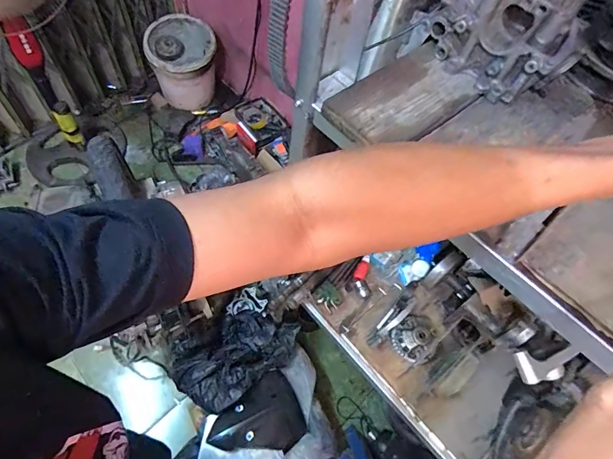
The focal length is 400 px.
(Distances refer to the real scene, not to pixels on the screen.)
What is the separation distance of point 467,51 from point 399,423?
1091 millimetres

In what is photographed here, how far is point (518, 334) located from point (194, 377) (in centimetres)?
79.0

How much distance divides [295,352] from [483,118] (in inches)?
36.28

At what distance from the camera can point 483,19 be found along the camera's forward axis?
1.558 feet

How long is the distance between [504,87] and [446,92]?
0.07m

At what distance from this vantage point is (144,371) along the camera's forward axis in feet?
4.82

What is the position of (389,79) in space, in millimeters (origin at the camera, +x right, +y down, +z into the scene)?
(101, -185, 482)

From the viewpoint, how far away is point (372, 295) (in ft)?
3.21

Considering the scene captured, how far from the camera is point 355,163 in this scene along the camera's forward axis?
0.27 m

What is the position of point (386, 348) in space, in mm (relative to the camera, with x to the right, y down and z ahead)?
(175, 262, 910)

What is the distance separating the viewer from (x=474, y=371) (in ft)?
2.79

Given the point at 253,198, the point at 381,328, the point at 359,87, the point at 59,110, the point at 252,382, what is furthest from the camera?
the point at 59,110

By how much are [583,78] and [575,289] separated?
1.078ft

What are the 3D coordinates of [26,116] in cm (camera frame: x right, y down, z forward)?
(-124.2, -50.1, 165.5)

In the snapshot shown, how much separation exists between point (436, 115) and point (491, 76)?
8.4cm

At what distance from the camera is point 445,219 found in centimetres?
29.1

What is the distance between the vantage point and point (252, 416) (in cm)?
112.9

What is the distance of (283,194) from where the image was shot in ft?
0.86

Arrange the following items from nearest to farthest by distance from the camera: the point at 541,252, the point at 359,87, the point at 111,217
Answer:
the point at 111,217
the point at 541,252
the point at 359,87

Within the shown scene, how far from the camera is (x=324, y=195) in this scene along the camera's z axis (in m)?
0.27

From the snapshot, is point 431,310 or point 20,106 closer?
point 431,310

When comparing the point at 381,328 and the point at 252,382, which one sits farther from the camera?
the point at 252,382

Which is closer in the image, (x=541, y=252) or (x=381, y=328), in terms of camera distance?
(x=541, y=252)
